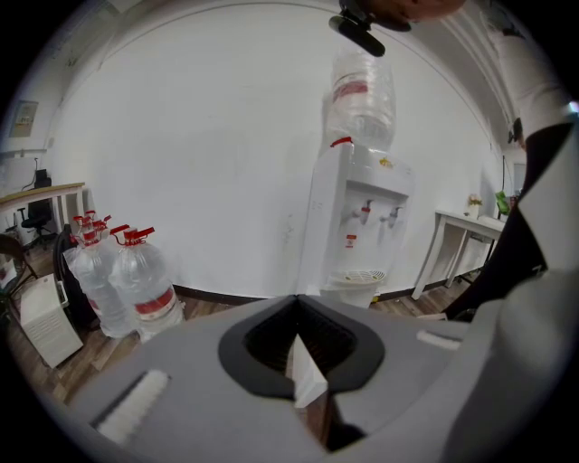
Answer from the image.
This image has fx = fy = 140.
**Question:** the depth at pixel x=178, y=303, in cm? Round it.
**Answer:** About 54 centimetres.

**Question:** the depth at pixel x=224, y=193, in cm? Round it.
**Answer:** About 56 centimetres.

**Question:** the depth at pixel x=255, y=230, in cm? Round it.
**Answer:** About 62 centimetres.

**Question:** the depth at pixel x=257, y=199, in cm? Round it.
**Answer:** About 58 centimetres.

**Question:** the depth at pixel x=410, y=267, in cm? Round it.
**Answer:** About 80 centimetres.

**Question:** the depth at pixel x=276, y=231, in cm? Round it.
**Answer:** About 63 centimetres.

